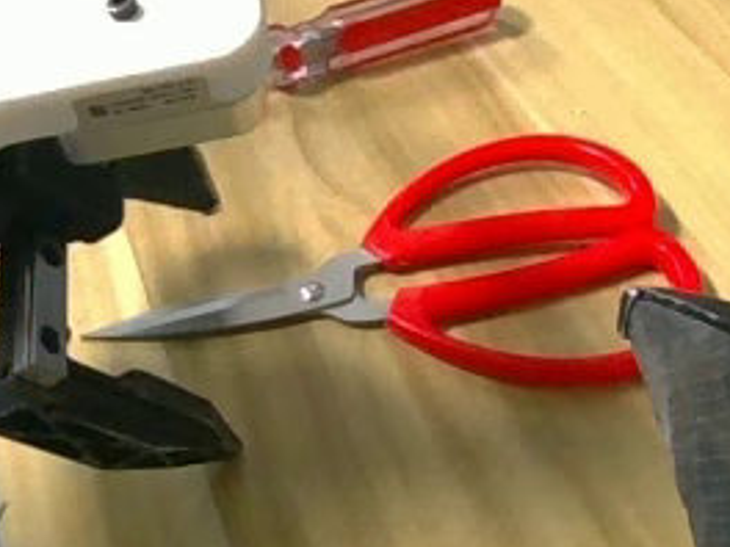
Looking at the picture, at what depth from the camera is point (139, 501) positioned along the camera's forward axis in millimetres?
265

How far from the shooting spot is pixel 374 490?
267 mm

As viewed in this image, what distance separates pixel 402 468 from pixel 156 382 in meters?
0.066

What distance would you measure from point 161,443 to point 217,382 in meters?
0.047

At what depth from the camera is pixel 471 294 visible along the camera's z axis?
30.1 cm

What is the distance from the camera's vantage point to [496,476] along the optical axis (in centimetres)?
27.1

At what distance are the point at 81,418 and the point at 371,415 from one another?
0.083 m

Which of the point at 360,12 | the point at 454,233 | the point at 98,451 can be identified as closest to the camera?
the point at 98,451

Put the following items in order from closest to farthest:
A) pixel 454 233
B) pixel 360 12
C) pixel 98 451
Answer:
pixel 98 451 → pixel 454 233 → pixel 360 12

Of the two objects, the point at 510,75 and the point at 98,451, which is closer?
the point at 98,451

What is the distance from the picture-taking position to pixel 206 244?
326mm

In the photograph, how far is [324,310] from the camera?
30.3 cm

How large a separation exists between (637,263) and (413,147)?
0.261 ft

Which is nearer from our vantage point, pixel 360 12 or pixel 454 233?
pixel 454 233

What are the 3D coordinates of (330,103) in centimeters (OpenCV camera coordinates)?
(-1.2, -5.7, 37.0)

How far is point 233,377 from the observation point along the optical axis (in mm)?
291

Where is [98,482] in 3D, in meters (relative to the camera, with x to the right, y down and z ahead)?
(-0.067, 0.053, 0.269)

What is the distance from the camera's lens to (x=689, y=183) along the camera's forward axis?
13.42 inches

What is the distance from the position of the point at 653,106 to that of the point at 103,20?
0.228 m

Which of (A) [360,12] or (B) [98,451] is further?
(A) [360,12]

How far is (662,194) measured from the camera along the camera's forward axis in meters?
0.337

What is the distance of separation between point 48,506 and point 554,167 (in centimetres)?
18.2

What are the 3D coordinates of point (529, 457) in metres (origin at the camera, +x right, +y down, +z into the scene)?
(0.038, 0.044, 0.275)
